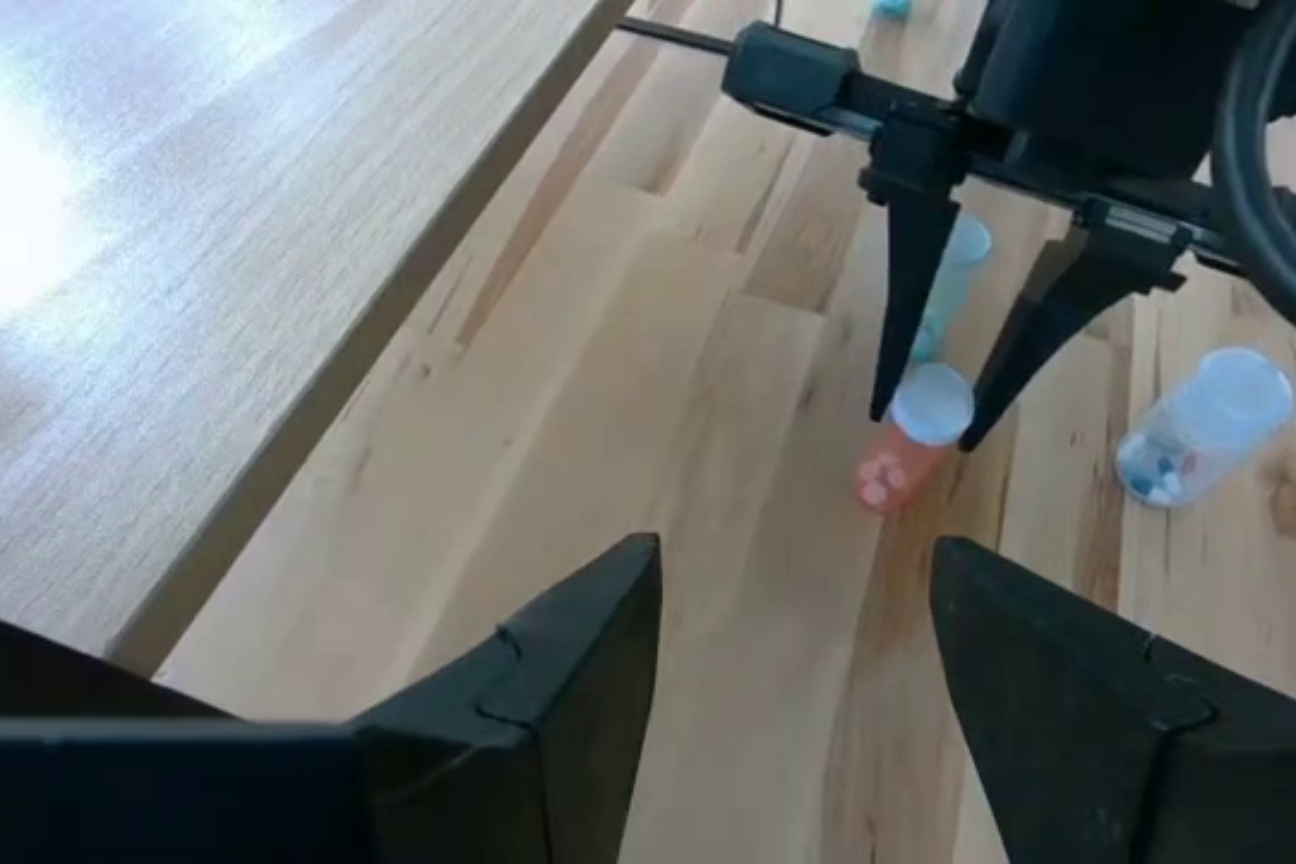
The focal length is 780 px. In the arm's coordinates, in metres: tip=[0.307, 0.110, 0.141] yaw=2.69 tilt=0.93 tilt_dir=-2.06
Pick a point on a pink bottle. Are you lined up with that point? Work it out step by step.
Pink bottle: at (901, 450)
Going straight down, the gripper lands at: (749, 776)
Error right in the image ≈ 0.050 m
Error up in the image ≈ 0.098 m
Image right, in the arm's axes = (cos(yaw), sin(yaw)) = (cos(2.69), sin(2.69)) = (-0.900, 0.436)
Image up, in the arm's axes = (-sin(yaw), cos(yaw)) = (-0.436, -0.900)
Move = error right × image right + error up × image up = 0.050 × (-0.900, 0.436) + 0.098 × (-0.436, -0.900) = (-0.088, -0.066) m
Goal = tip + move = (0.307, 0.110) + (-0.088, -0.066) = (0.219, 0.044) m
Length of the move = √((-0.088)² + (-0.066)²) = 0.110 m
Lined up (within 0.02 m)? 0.110 ≥ 0.02, so no
